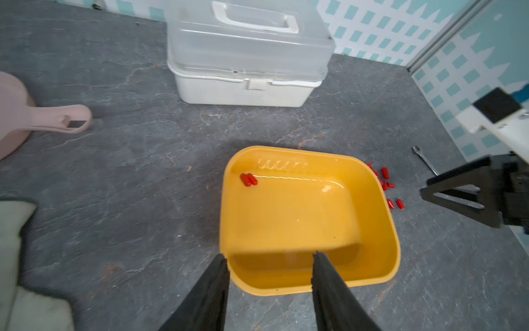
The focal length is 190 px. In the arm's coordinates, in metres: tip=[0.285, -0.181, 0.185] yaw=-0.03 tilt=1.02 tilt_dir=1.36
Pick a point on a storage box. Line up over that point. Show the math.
Storage box: at (250, 51)
Going straight down, the gripper lands at: (229, 270)
Gap right in the picture ≈ -0.007 m, after correcting for the viewing angle (in raw pixels, the point is right of the landing spot)
Gap up in the picture ≈ 0.260 m
Picture right, in the arm's axes = (cos(yaw), sin(yaw)) = (cos(-0.03), sin(-0.03)) = (1.000, -0.030)
Picture up, in the arm's axes = (-sin(yaw), cos(yaw)) = (0.030, 1.000)
Move = gap right × picture right + gap up × picture up = -0.007 × (1.000, -0.030) + 0.260 × (0.030, 1.000) = (0.001, 0.260) m
New position = tip + move = (0.285, -0.181) + (0.001, 0.260) = (0.286, 0.079) m
Length of the move = √(0.001² + 0.260²) = 0.260 m
Lined up to begin with (within 0.02 m)? 0.260 ≥ 0.02, so no
